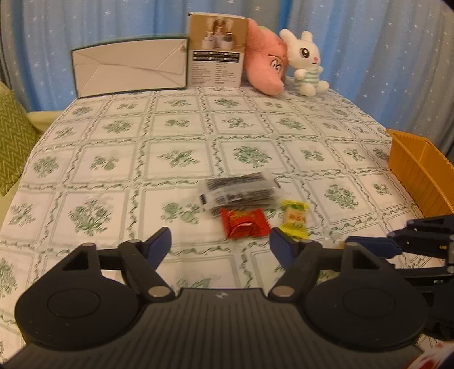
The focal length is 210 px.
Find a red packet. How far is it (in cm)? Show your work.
Location: (243, 227)
Edge pixels: (222, 224), (269, 224)
Size in the image = 269 − 222 = 47 px
Real size ≈ 4.5 cm
Distance from the camera = focal length × real size ÷ size in the image = 210 × 4.5 ÷ 47 = 20.1 cm
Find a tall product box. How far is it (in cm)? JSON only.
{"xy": [216, 51], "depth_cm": 42.4}
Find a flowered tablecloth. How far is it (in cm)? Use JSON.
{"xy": [113, 158], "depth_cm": 25.7}
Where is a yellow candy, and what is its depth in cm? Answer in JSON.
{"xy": [295, 220], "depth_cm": 20.1}
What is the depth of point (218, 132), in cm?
32.0
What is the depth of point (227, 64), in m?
0.450
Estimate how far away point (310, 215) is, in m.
0.223
